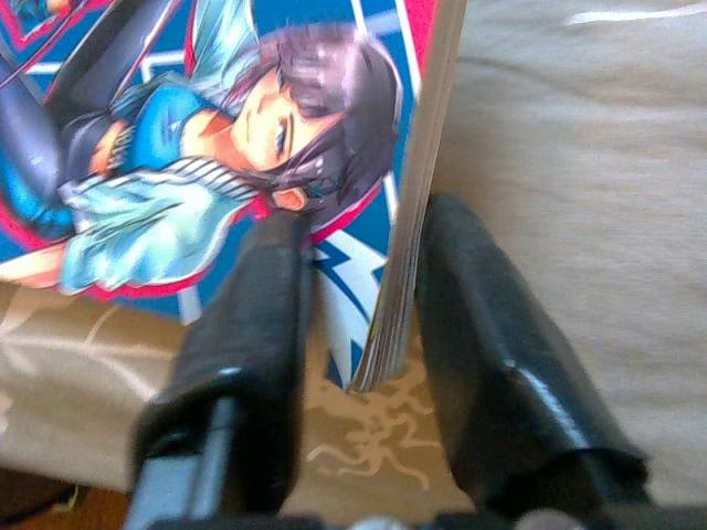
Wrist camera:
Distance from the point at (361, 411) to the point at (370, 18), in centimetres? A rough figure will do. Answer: around 10 cm
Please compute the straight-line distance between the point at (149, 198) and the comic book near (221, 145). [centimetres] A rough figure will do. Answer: around 2 cm
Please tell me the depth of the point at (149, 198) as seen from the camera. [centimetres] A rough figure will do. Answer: around 11 cm
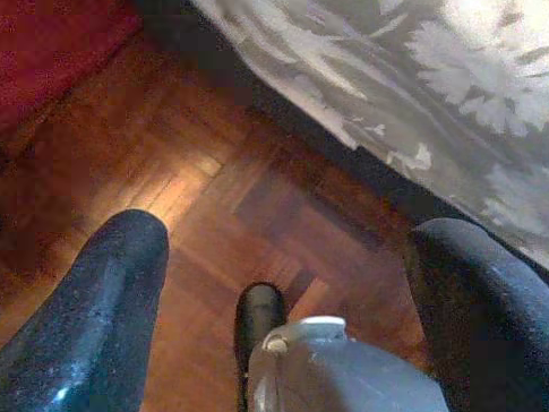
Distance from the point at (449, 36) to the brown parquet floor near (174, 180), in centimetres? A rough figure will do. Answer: around 45 cm
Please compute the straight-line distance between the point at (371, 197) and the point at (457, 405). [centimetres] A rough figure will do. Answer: around 59 cm
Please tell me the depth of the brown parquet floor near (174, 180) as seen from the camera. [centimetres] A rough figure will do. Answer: around 64 cm
